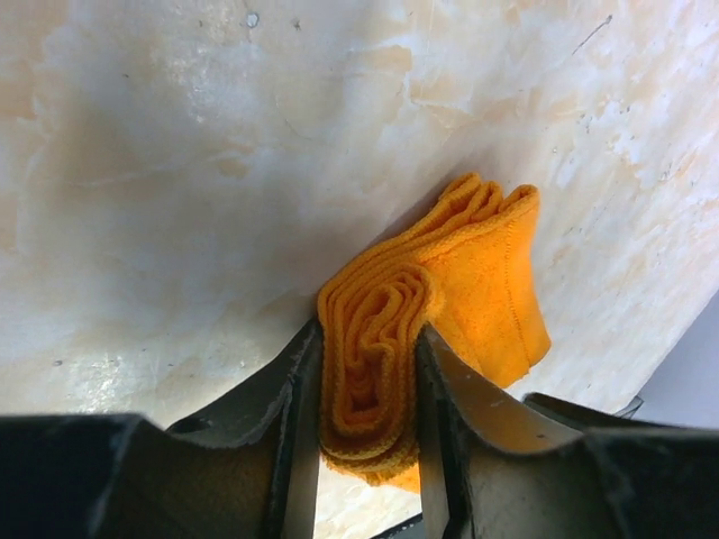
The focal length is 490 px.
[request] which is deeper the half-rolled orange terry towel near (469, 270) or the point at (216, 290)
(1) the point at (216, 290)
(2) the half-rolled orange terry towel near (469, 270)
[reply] (2)
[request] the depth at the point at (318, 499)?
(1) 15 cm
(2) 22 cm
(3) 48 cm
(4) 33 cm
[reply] (2)
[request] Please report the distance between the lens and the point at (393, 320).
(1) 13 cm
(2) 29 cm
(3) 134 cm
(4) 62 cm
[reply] (1)
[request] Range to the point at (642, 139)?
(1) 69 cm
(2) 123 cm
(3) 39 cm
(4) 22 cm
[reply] (4)
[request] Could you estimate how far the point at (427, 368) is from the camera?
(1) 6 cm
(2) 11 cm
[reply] (2)
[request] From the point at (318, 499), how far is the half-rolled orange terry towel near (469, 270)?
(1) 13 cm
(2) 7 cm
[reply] (1)
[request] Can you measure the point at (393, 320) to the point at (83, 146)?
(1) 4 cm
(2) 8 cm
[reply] (2)
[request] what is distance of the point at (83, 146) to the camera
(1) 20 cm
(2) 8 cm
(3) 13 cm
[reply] (2)
